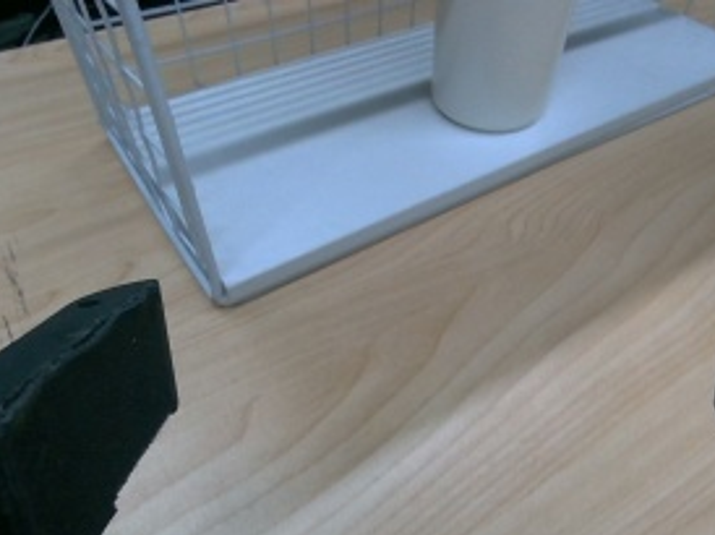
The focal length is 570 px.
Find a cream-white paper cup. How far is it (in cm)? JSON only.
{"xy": [499, 35], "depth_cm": 26.1}
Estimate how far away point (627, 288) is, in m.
0.260
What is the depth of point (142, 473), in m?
0.195
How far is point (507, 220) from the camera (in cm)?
28.5
